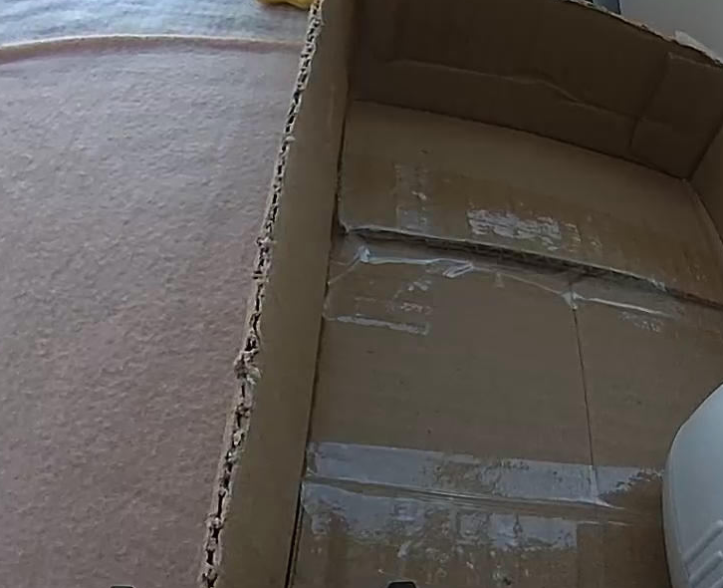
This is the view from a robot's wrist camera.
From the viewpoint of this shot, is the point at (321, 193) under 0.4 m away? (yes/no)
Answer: Yes
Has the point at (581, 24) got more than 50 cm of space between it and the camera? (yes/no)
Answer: No
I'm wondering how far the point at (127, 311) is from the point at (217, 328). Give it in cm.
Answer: Roughly 2.7 cm in a straight line.
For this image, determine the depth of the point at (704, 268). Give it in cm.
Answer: Somewhere near 21.2 cm.
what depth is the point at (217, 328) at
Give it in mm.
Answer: Roughly 167 mm.
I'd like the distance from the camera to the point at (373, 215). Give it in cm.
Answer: 19.4 cm, roughly.
